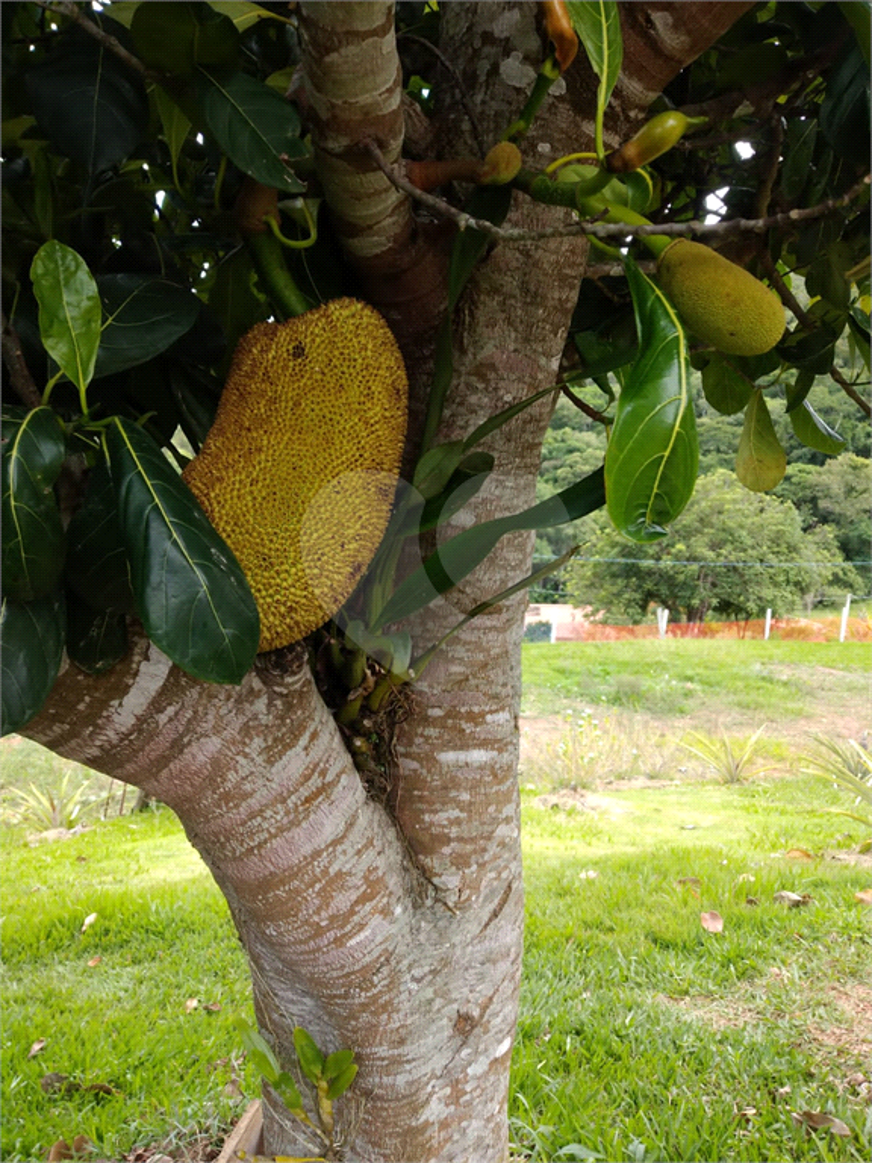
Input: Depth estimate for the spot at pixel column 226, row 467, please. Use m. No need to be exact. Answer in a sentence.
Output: It's roughly 1.16 metres from the lens.
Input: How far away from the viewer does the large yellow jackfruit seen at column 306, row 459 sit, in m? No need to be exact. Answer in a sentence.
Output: It's 1.17 metres away.
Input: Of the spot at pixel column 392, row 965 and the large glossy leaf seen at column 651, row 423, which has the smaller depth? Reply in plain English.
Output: Going with the large glossy leaf seen at column 651, row 423.
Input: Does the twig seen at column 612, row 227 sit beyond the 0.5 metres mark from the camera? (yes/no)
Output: yes
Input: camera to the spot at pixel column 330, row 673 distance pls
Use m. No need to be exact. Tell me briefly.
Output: Roughly 1.35 metres from the viewpoint.
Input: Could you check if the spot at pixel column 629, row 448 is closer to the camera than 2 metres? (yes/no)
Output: yes
